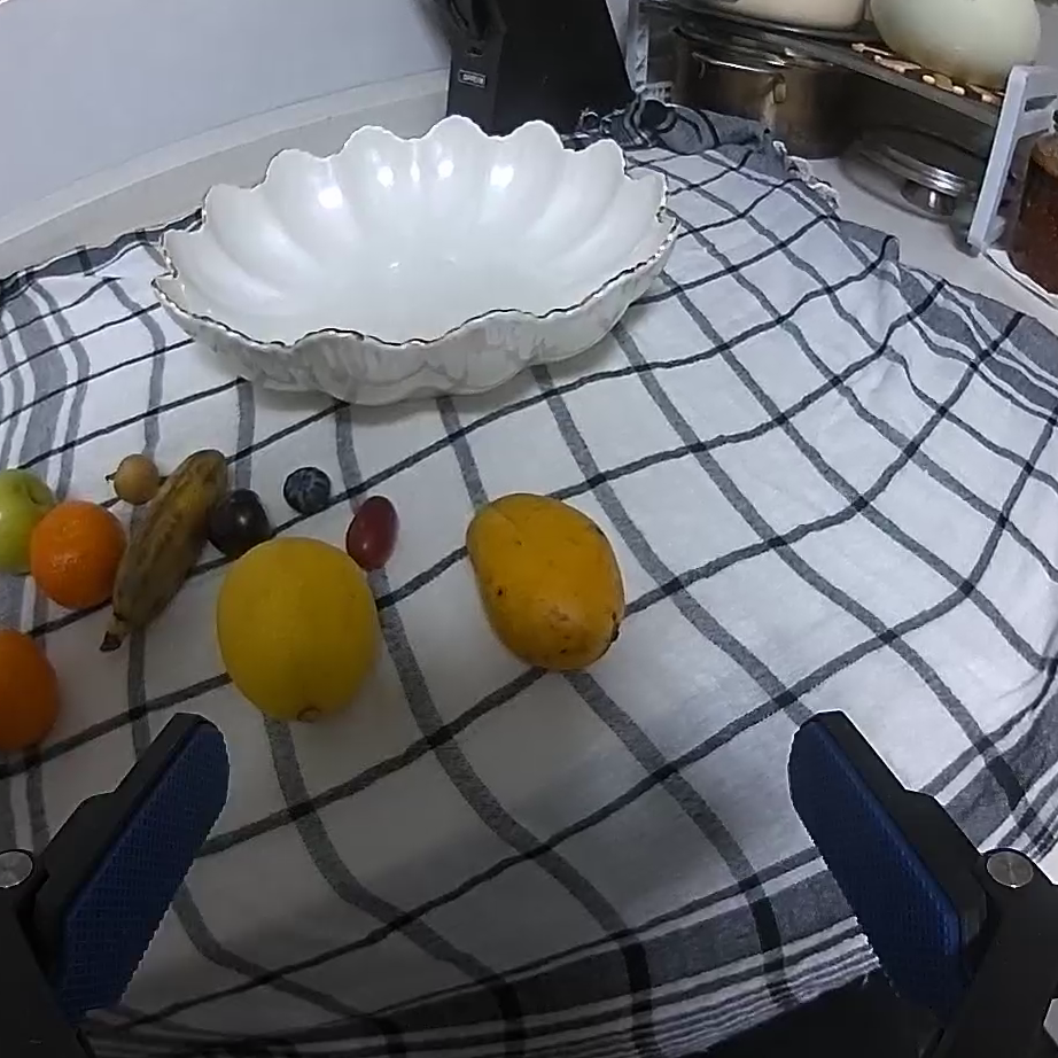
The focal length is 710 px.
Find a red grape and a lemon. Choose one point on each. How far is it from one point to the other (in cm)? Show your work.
Red grape: at (371, 530), depth ≈ 27.4 cm
Lemon: at (296, 625), depth ≈ 20.6 cm
Difference across the image ≈ 2.9 cm
Depth difference = 27.4 − 20.6 = 6.8 cm
Distance = √(difference across the image² + depth difference²) = √(2.9² + 6.8²) = 7.4 cm
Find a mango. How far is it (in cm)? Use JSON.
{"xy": [545, 580], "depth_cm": 23.0}
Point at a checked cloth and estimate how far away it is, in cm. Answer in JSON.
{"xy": [726, 528], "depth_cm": 28.5}
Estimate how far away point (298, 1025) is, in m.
0.224
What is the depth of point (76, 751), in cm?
22.3
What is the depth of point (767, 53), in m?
0.506
